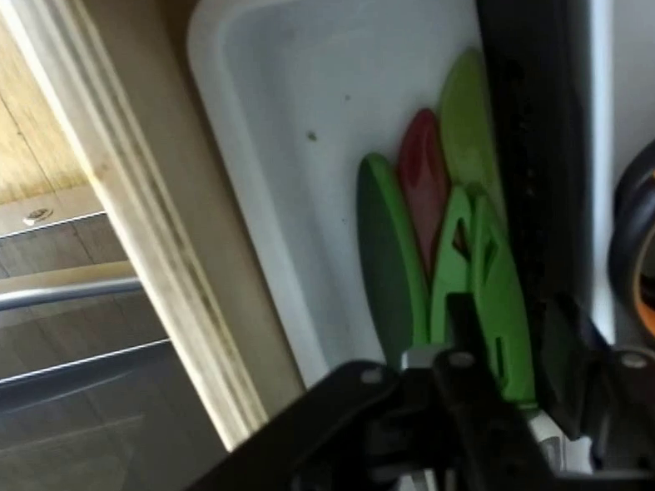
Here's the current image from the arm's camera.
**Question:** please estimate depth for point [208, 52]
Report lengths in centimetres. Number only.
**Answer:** 14.5

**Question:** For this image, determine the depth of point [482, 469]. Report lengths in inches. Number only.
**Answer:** 3.3

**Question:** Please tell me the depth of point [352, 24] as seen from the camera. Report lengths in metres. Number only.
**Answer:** 0.179

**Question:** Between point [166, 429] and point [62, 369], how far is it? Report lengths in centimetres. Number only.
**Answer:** 14.9

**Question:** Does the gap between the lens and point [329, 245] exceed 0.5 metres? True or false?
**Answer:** false

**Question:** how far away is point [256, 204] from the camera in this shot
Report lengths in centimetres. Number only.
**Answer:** 16.4

